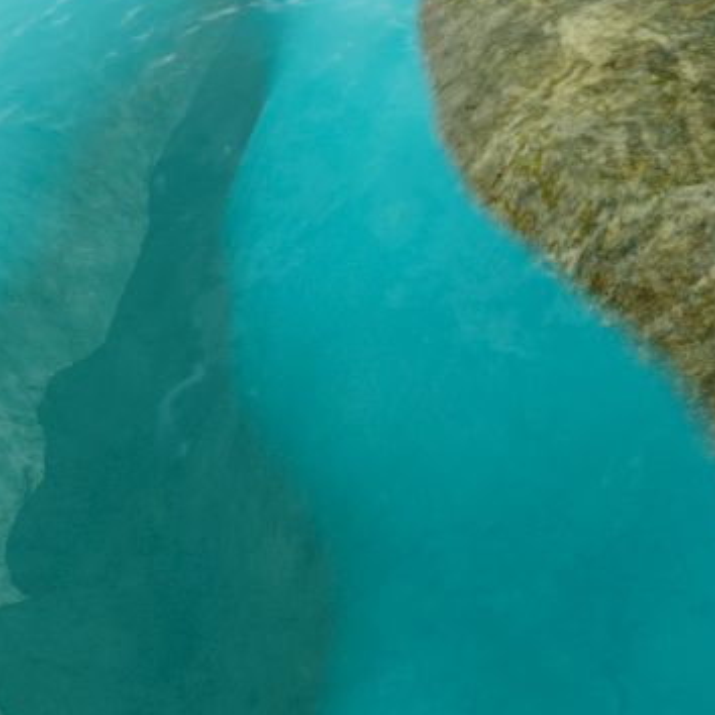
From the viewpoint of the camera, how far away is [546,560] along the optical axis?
8238mm

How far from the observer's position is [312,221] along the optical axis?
12.3 m

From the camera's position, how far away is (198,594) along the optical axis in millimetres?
15175

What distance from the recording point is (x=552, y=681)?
24.1ft

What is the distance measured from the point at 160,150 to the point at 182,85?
8.21 ft

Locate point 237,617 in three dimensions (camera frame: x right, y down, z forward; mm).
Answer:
(-2749, 5899, 13863)

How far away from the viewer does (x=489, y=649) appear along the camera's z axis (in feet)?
26.3

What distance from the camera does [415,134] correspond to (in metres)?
11.1

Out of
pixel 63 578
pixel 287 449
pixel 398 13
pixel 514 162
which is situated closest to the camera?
pixel 514 162

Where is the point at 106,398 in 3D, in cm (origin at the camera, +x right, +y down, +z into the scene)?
(-701, 116, 1698)

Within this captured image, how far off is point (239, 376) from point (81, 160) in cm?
1057

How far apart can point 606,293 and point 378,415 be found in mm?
3655

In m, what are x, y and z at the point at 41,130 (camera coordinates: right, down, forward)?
(-9.17, -6.51, 18.10)

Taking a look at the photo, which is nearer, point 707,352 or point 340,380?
point 707,352

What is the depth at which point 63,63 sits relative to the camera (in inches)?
763

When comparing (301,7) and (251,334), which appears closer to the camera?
(251,334)

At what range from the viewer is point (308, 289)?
11.7 m

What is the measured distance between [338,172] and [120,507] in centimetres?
980

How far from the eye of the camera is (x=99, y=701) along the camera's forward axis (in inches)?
518

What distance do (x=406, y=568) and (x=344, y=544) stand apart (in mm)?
1438

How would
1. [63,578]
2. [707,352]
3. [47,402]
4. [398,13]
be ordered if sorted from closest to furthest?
[707,352] < [398,13] < [63,578] < [47,402]

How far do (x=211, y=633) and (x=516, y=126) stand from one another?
40.4 ft

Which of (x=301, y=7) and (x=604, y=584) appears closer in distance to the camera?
(x=604, y=584)
